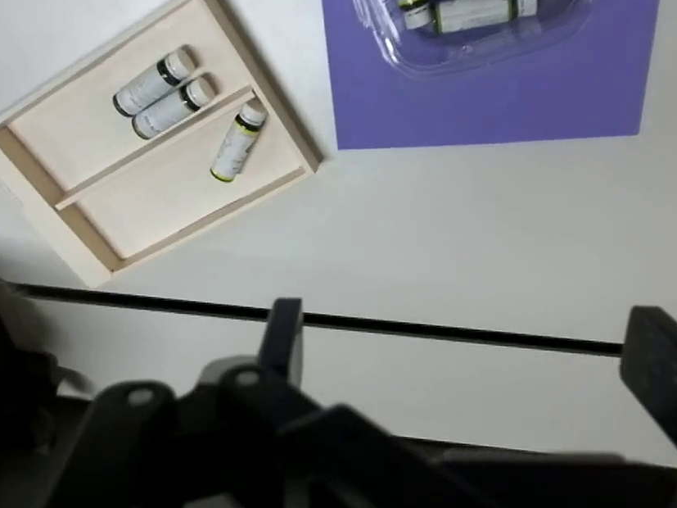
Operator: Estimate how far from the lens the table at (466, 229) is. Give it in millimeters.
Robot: Roughly 575 mm.
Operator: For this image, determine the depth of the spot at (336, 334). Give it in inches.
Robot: About 26.1 in from the camera.
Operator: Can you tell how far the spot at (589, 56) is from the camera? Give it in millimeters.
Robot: Roughly 478 mm from the viewpoint.
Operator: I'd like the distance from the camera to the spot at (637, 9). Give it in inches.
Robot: About 17.9 in from the camera.
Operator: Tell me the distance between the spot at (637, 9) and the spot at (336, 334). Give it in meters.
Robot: Looks like 0.416 m.
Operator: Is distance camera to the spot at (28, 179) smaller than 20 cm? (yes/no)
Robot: No.
